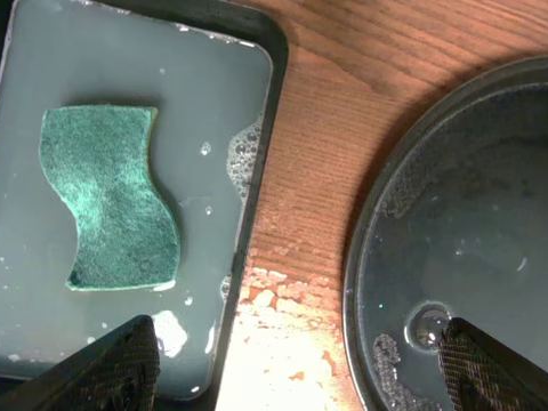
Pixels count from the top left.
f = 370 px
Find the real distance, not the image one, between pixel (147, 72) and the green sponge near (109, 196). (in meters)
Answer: 0.091 m
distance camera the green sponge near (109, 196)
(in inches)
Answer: 9.1 in
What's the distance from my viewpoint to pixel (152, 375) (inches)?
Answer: 3.9 in
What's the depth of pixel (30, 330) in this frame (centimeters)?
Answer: 26.0 cm
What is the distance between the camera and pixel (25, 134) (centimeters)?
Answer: 25.6 cm
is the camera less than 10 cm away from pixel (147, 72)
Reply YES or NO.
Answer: NO
